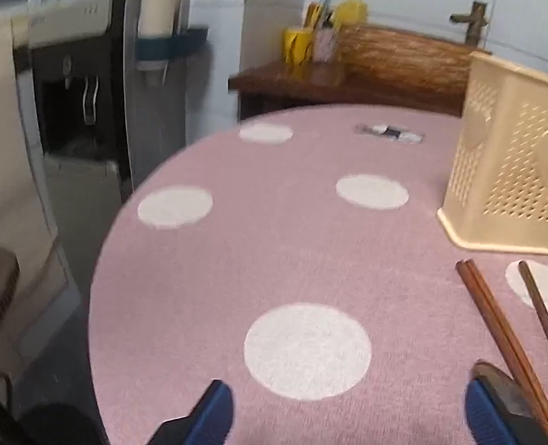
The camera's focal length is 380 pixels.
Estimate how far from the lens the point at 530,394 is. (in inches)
roughly 6.1 inches
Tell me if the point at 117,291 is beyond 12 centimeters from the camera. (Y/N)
Y
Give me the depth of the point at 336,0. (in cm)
roughly 104.7 centimeters
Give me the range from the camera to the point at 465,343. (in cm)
roughly 19.4 centimeters
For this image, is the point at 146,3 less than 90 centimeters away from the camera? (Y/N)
Y
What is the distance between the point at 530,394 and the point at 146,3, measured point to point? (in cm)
roughly 84.3 centimeters
